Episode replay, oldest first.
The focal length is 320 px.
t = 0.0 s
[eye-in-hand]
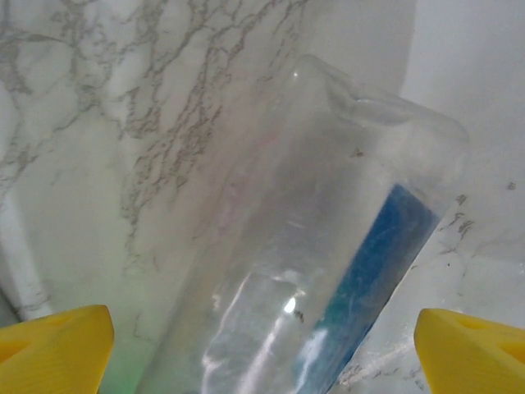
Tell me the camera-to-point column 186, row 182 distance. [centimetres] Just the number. 13.5
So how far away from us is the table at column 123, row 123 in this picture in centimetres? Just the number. 13.5
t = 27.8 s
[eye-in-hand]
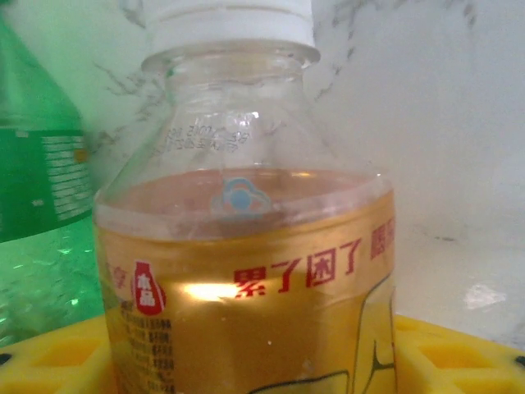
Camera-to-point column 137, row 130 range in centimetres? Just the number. 12.4
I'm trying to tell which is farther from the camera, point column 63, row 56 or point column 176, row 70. point column 63, row 56
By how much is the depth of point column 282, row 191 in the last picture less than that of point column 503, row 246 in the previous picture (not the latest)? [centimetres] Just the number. 5.4
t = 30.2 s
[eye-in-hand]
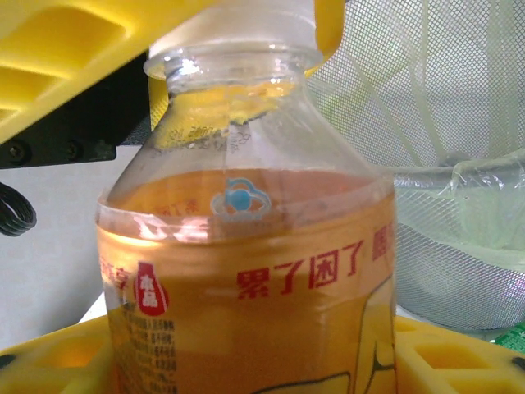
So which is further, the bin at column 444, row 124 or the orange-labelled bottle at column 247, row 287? bin
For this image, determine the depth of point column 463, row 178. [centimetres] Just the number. 13.4
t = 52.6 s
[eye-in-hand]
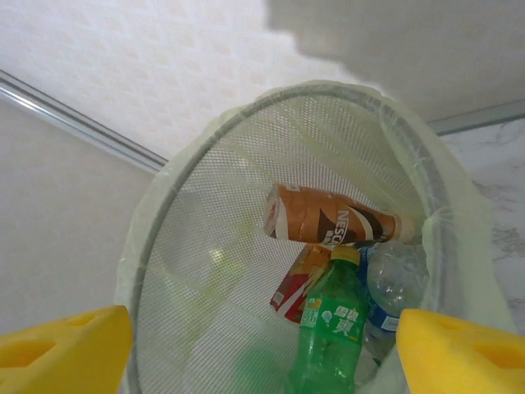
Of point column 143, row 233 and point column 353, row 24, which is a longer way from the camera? point column 353, row 24
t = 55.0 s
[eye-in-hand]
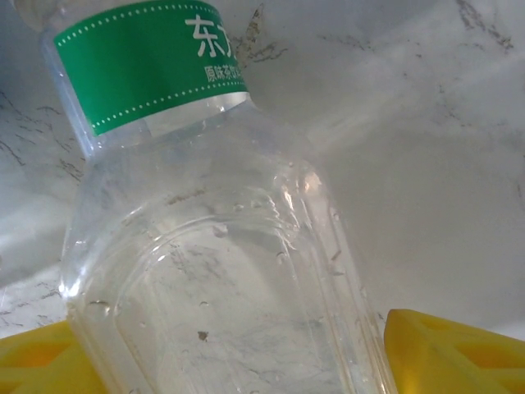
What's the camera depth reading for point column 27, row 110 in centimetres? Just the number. 10.4
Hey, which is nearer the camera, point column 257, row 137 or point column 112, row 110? point column 112, row 110
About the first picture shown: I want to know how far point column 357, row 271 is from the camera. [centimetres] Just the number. 12.4
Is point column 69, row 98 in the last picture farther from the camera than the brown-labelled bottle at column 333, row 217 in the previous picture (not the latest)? no
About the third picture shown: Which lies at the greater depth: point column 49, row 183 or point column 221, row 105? point column 49, row 183
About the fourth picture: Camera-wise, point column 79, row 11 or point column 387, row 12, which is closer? point column 387, row 12
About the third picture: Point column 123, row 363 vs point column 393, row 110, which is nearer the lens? point column 123, row 363
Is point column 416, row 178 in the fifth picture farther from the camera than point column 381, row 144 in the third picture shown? no
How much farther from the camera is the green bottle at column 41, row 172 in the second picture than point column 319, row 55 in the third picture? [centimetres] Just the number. 2.2
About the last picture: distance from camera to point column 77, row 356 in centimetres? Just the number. 6.4
